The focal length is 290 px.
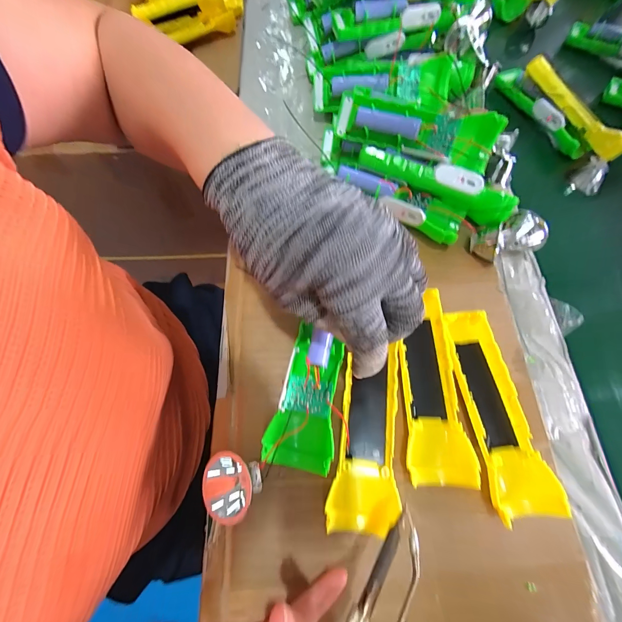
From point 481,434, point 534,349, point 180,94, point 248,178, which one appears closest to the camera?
point 248,178

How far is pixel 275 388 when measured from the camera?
25.9 centimetres

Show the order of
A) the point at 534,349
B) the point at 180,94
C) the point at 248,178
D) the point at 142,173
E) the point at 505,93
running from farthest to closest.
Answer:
1. the point at 142,173
2. the point at 505,93
3. the point at 534,349
4. the point at 180,94
5. the point at 248,178

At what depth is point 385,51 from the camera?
0.374 m

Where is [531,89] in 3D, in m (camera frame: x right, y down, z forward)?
(0.298, -0.299, 0.399)

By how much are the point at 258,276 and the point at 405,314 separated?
0.085 metres

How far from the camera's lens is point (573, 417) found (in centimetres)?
26.6

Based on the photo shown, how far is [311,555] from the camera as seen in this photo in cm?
21.5

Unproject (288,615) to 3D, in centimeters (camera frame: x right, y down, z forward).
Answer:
(-1.2, 15.9, 15.4)

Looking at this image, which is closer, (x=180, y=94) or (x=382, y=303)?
(x=382, y=303)

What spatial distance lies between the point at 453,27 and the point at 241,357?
461mm

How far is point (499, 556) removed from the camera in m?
0.219

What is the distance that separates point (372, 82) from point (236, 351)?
333 millimetres

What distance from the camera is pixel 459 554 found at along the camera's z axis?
0.217 metres

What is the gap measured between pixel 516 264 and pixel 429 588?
0.998ft

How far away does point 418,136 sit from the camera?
0.968 feet

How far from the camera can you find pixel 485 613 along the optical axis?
0.679ft

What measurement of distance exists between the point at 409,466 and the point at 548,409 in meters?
0.154

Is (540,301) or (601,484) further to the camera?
(540,301)

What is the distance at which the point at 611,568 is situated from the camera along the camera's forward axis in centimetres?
23.0

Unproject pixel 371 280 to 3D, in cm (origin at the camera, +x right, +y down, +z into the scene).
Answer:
(2.9, -1.5, 14.3)

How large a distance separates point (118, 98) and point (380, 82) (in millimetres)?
266

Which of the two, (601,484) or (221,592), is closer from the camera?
(221,592)
